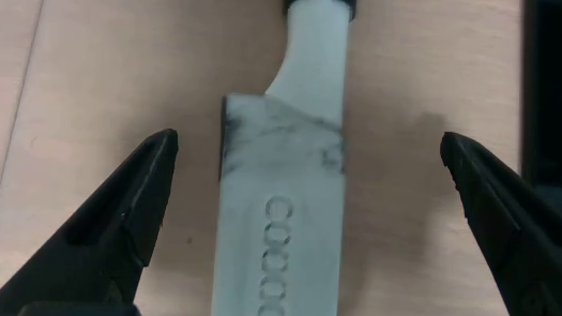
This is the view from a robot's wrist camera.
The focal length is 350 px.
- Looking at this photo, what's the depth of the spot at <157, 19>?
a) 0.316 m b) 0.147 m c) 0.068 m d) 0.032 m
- b) 0.147 m
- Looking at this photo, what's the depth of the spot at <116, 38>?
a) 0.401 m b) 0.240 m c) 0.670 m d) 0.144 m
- d) 0.144 m
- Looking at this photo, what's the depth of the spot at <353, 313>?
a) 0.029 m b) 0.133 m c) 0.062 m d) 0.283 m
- b) 0.133 m
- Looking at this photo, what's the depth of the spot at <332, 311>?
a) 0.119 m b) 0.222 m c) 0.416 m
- a) 0.119 m
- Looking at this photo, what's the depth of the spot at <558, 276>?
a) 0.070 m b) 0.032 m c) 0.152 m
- a) 0.070 m
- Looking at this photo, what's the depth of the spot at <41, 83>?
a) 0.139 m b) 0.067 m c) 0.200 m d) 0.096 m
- a) 0.139 m
